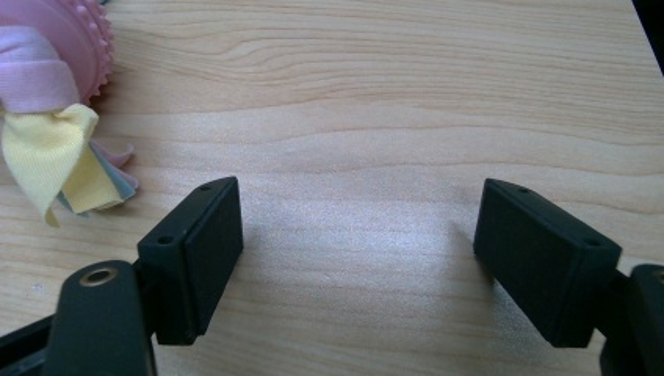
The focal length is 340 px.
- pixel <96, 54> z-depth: 0.109 metres
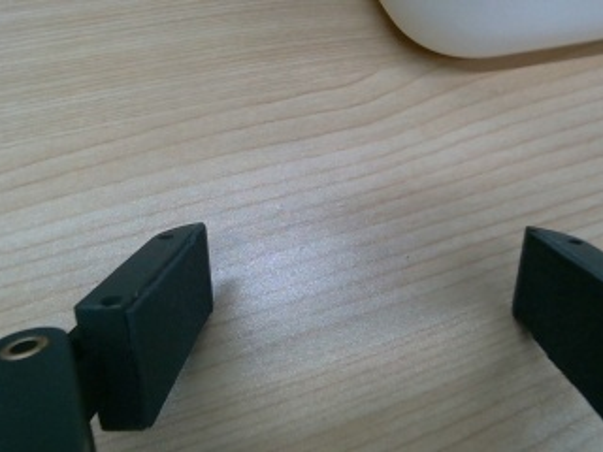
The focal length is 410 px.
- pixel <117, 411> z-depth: 0.066 metres
